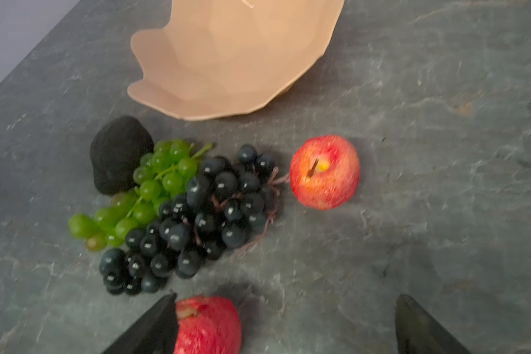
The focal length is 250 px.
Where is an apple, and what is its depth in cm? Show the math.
Position in the image: (325, 169)
Opposite edges: (317, 137), (332, 207)
Size in pixels = √((332 - 317)² + (207 - 137)²) = 72 px
Physical size ≈ 5.3 cm
Distance from the camera = focal length × physical size / size in pixels = 250 × 5.3 / 72 = 18.4 cm
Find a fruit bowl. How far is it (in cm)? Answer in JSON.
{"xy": [245, 34], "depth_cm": 35.6}
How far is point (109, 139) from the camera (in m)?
0.259
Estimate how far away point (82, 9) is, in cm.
57.9
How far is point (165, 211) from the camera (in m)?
0.221
